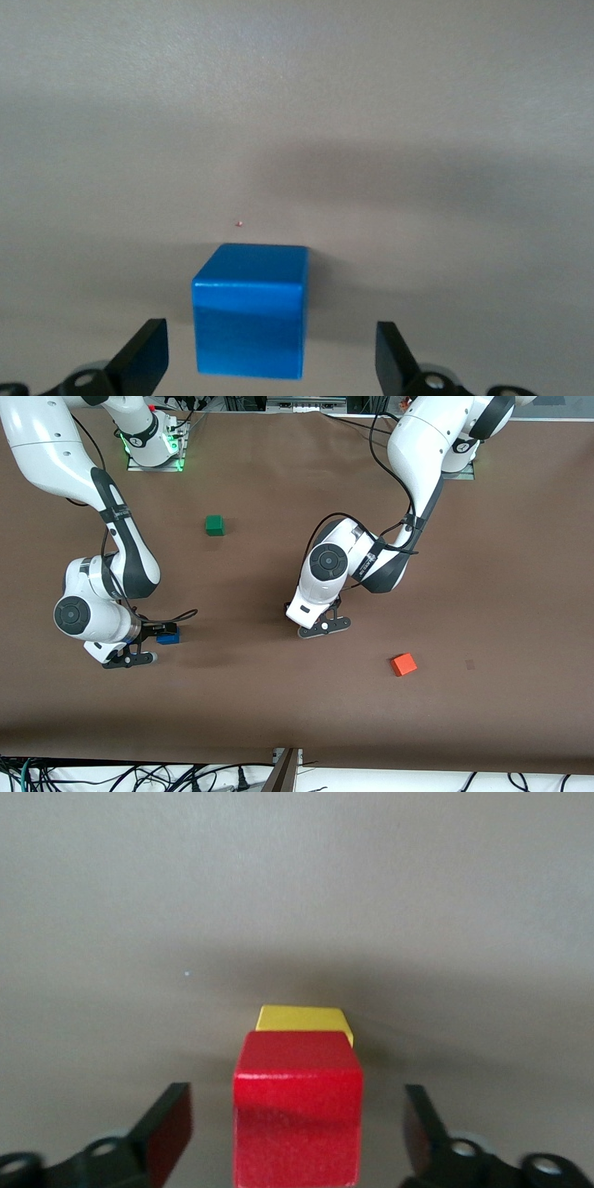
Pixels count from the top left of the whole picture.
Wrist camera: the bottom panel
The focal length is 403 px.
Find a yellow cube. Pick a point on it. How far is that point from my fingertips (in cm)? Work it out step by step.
Where the fingertips would meet: at (297, 1097), depth ≈ 16.4 cm
Yellow cube: at (304, 1018), depth ≈ 22.8 cm
Forward = object depth - fingertip depth = 22.8 - 16.4 = 6.4 cm
Right of the fingertips ≈ 0.0 cm
Down from the fingertips ≈ -2.1 cm
Distance = √(forward² + right² + down²) = √(6.4² + 0.0² + (-2.1)²) = 6.7 cm
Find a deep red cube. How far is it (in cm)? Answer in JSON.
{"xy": [296, 1117], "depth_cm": 15.8}
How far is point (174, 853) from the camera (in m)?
0.231
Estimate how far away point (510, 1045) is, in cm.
26.4
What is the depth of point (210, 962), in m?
0.240
